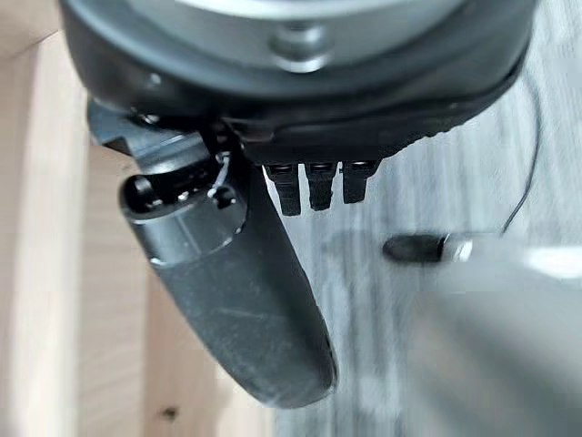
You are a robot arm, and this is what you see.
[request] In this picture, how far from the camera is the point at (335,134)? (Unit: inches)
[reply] 2.6 inches
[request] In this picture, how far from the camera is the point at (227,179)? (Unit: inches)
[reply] 2.7 inches
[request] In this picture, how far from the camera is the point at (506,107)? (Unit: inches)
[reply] 21.5 inches
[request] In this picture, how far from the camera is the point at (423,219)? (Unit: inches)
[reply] 22.9 inches
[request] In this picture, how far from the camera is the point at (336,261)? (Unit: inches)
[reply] 25.3 inches
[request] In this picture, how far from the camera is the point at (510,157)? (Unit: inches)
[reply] 21.2 inches
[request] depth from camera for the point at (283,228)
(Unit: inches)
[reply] 3.5 inches
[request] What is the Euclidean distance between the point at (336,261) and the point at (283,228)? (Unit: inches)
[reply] 22.4 inches
